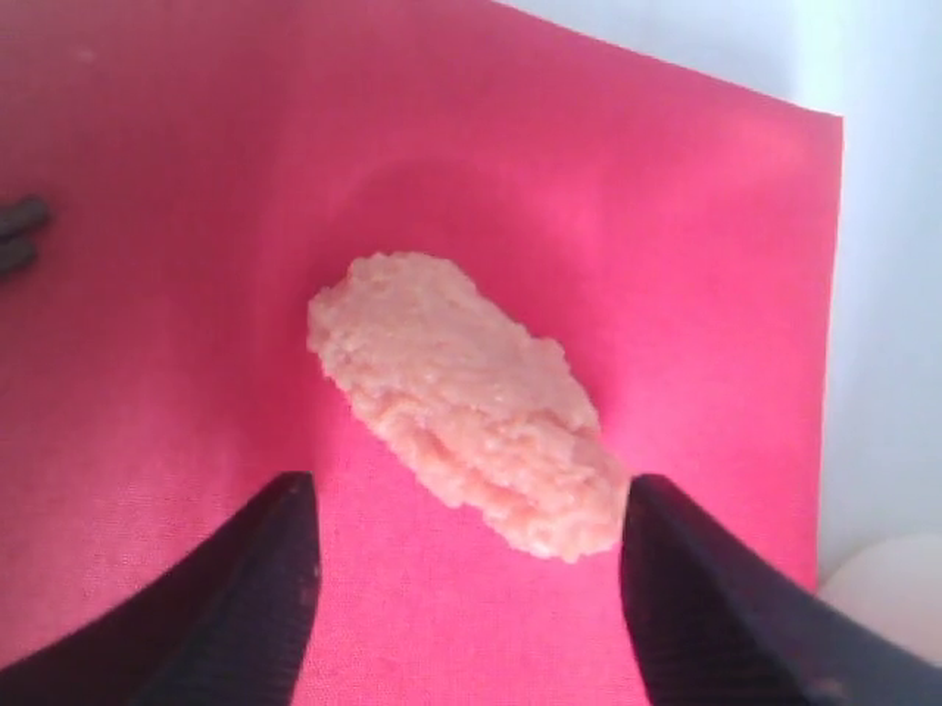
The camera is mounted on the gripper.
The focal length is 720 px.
Query: For the red cloth at (178, 369), what's the left/right correction for the gripper? Tell me briefly.
Result: From here, 50 mm to the left.
Query: I'm the arm. In my wrist camera, how far is the red cloth at (178, 369) above or below where I'm pointing? Answer in a sentence.
Result: Nudge it 20 mm up.
Query: how much further does the gripper need to advance to be level with the red cloth at (178, 369)
Tell me briefly.
Result: 16 mm from the fingertips.
